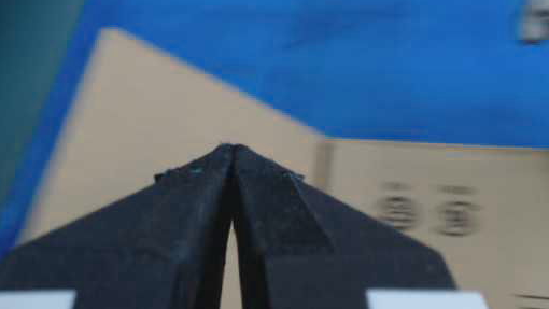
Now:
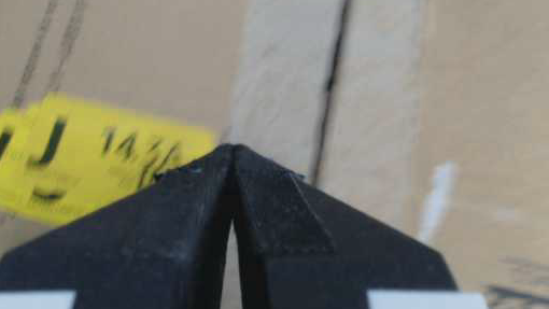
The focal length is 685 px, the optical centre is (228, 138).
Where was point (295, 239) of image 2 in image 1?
on the gripper
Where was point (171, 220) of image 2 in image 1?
on the gripper
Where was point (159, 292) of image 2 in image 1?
on the gripper
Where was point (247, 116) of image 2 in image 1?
out of view
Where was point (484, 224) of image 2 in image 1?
out of view
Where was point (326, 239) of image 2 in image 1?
on the gripper
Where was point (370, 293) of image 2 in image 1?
on the gripper
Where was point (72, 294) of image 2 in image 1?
on the gripper
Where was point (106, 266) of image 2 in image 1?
on the gripper
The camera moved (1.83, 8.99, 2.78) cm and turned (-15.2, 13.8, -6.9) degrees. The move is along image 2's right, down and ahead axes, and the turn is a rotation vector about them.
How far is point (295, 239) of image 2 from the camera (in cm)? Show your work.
Same point in image 1: it moves with the camera, so can't triangulate
Depth ~ 8.7 cm
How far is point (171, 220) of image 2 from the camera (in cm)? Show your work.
Same point in image 1: it moves with the camera, so can't triangulate
Depth ~ 9.4 cm
